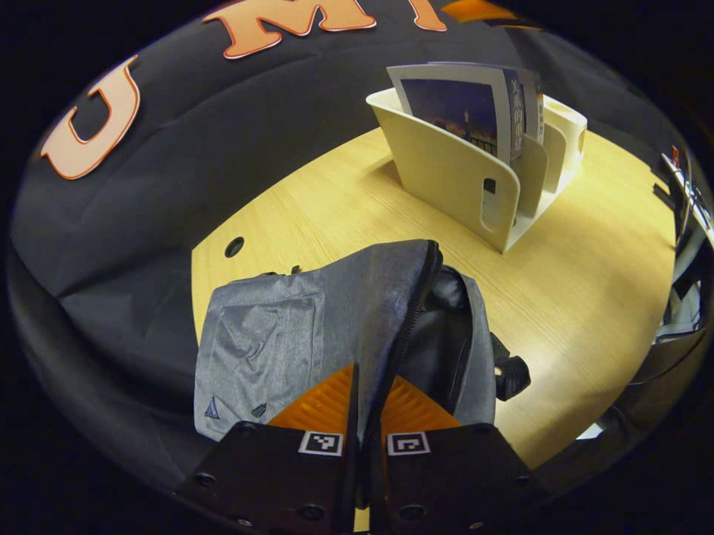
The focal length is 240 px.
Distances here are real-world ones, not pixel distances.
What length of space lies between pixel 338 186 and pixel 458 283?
0.34 m

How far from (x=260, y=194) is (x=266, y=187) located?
0.081 feet

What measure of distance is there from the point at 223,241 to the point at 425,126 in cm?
48.6

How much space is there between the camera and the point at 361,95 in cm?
45.6

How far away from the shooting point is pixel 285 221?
0.44 m

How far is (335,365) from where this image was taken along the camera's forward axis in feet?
0.69

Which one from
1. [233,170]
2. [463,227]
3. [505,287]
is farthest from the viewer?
[233,170]

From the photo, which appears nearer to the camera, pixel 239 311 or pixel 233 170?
pixel 239 311

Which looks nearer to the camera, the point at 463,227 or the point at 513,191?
the point at 513,191

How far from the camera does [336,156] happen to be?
0.53 metres

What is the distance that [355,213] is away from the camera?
0.39m

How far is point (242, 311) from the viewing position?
0.30m

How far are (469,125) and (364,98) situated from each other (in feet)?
1.43

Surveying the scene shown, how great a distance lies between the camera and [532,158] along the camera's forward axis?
18.8 centimetres

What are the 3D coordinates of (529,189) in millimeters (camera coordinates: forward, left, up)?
(230, -220, 116)

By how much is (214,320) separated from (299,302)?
0.502 ft

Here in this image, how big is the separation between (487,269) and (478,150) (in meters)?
0.16

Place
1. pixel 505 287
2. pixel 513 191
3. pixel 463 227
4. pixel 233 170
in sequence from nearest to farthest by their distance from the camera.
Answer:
1. pixel 513 191
2. pixel 505 287
3. pixel 463 227
4. pixel 233 170

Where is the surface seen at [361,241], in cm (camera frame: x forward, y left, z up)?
(34.7, -0.6, 4.3)

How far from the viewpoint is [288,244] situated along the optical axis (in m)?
0.40

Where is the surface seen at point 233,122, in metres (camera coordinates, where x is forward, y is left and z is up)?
(0.359, 0.257, 0.347)

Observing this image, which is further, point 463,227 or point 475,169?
point 463,227

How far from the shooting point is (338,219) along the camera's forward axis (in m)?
0.39
